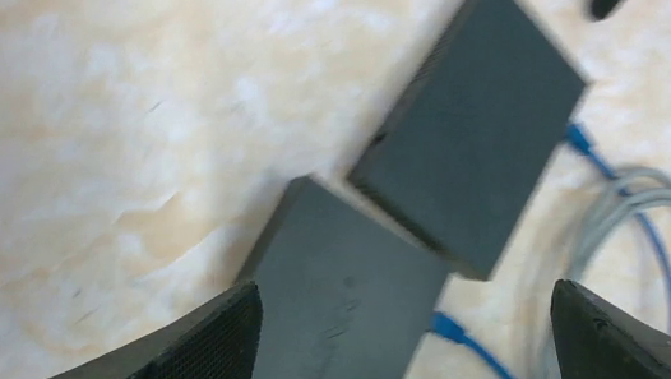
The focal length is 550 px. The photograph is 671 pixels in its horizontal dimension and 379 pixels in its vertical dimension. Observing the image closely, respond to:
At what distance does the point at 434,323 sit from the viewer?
0.305 metres

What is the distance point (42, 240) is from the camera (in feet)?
0.819

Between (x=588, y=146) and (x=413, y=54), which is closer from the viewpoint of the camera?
(x=413, y=54)

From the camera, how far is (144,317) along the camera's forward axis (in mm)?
262

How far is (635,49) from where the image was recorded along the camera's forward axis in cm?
41.7

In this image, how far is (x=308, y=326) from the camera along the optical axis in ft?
0.873

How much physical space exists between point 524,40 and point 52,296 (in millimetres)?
288

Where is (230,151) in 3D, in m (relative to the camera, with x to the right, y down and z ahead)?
(-0.051, -0.019, 0.284)

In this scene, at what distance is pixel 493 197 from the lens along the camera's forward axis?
31.6 cm

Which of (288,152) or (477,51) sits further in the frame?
(477,51)

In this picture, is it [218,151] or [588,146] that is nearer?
[218,151]

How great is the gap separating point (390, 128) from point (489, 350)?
0.512 feet

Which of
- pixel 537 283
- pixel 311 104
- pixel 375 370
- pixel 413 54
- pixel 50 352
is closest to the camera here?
pixel 50 352

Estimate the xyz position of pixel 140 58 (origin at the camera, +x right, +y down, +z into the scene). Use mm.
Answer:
(-89, -60, 272)

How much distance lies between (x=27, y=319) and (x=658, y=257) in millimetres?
415

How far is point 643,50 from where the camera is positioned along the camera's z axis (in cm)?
42.0

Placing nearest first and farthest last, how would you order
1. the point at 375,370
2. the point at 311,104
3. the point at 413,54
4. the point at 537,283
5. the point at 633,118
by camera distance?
the point at 375,370
the point at 311,104
the point at 413,54
the point at 537,283
the point at 633,118

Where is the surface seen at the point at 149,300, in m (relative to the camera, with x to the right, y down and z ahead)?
(-0.084, 0.052, 0.264)

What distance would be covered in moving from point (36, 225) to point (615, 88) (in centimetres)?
38.5

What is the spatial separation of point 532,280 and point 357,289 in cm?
14.5

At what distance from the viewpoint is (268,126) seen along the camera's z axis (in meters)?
0.293

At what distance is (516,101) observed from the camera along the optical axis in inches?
12.94

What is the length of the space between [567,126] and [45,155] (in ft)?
0.948
